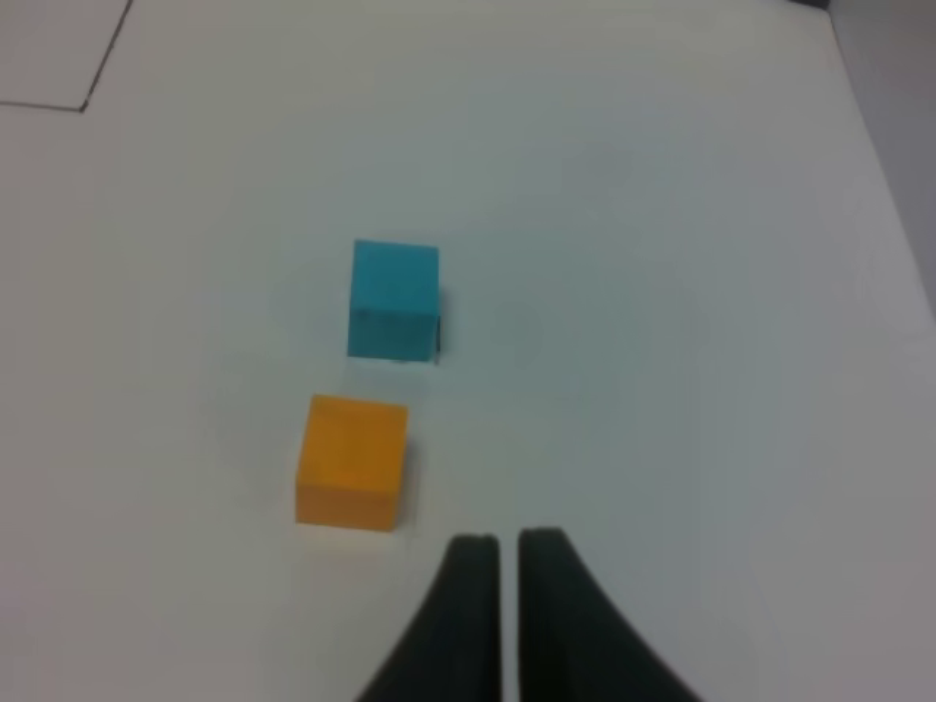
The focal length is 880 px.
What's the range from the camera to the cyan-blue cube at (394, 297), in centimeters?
about 39.6 centimeters
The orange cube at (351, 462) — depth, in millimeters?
about 349 millimeters
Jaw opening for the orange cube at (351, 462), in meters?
about 0.041 meters
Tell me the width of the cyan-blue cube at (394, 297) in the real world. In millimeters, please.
about 41 millimeters
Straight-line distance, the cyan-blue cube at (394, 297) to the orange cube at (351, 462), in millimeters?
about 84 millimeters
